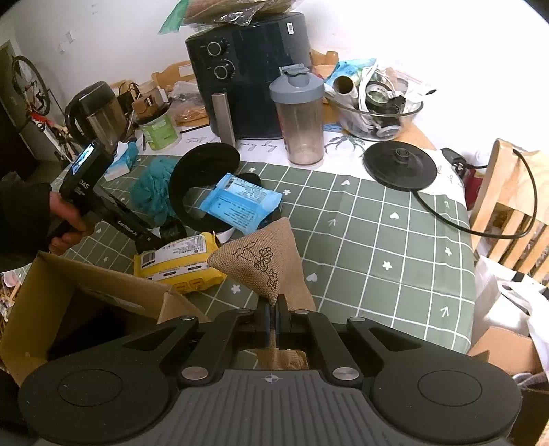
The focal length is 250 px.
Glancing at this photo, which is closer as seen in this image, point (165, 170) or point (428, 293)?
point (428, 293)

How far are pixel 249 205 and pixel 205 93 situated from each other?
0.329 metres

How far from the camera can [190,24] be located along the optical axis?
35.9 cm

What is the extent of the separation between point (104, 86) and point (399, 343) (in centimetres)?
88.6

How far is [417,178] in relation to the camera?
1.317 ft

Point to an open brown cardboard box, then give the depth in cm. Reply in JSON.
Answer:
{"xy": [85, 292], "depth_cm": 29.4}

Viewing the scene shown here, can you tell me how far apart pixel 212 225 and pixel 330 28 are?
25.73 inches

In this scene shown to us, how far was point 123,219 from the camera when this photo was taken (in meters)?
0.303

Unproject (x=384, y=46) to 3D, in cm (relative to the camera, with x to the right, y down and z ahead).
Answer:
(31.8, -53.8, 51.9)

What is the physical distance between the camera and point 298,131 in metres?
0.411

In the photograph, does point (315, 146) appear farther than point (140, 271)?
Yes

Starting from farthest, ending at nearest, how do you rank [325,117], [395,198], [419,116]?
[419,116] → [325,117] → [395,198]

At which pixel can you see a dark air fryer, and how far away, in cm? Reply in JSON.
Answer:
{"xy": [247, 79], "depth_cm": 44.0}

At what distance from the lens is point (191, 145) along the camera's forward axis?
0.625 metres

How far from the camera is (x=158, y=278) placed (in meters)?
0.341

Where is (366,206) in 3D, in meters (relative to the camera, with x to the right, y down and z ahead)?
(0.157, -0.052, 0.400)

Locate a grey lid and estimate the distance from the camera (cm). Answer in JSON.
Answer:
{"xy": [297, 90], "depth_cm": 34.3}

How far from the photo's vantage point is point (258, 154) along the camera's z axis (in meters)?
0.539

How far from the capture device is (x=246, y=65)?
41.7cm

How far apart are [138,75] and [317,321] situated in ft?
4.559
